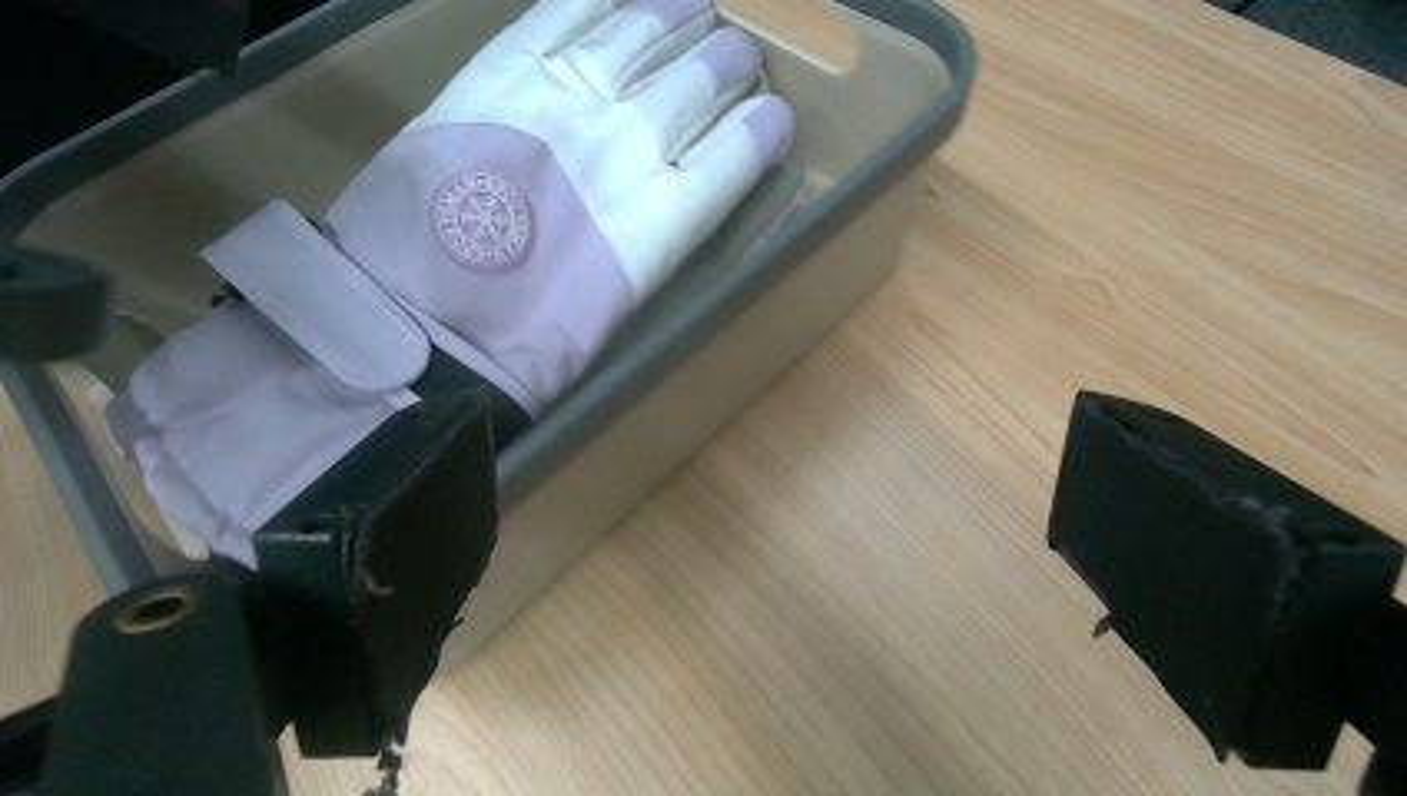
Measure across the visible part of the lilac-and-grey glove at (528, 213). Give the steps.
Physical span ≈ 23.6 cm
Endpoints: (154, 491), (754, 47)
Span in the image = √((754 − 154)² + (491 − 47)²) = 746 px
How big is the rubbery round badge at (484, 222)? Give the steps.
Physical span ≈ 2.8 cm
Endpoints: (433, 222), (532, 222)
Span in the image = 532 − 433 = 99 px
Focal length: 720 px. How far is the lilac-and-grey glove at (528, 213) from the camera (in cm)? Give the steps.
Depth = focal length × physical span / span in the image = 720 × 23.6 / 746 = 22.8 cm
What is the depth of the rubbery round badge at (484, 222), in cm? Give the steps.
Depth = focal length × physical span / span in the image = 720 × 2.8 / 99 = 20.4 cm
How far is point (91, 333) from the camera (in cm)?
12.1
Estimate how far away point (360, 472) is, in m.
0.071
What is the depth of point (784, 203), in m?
0.273
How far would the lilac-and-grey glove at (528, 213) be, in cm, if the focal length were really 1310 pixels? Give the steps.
Depth = focal length × physical span / span in the image = 1310 × 23.6 / 746 = 41.4 cm
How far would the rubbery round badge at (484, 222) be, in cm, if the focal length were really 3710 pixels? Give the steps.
Depth = focal length × physical span / span in the image = 3710 × 2.8 / 99 = 104.9 cm
